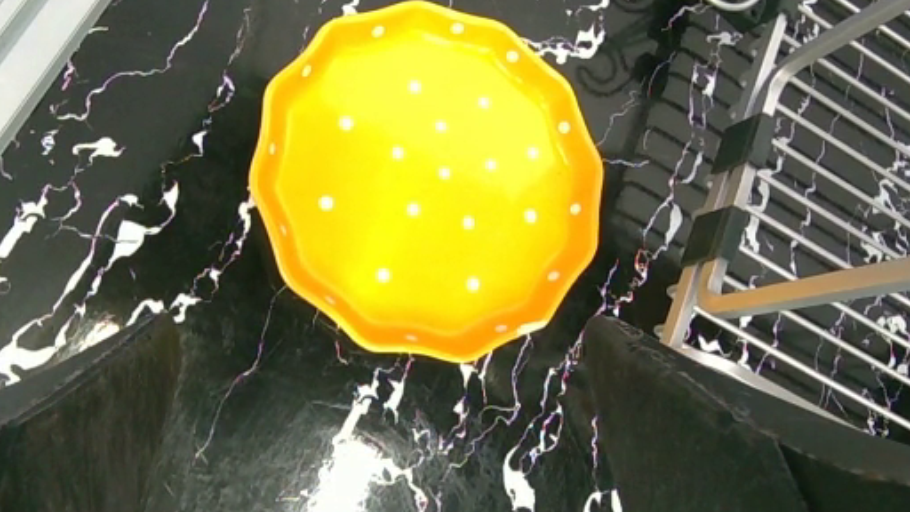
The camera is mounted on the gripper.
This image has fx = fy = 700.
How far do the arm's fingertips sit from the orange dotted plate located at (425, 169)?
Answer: 24.3 cm
